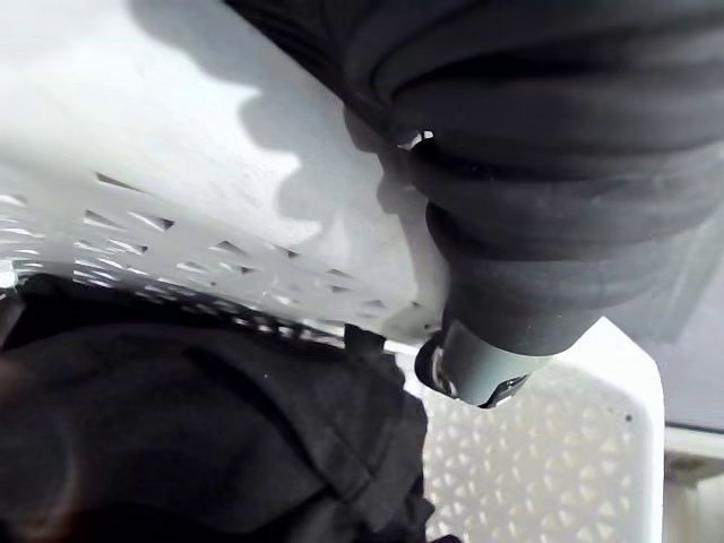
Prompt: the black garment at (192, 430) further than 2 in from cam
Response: Yes.

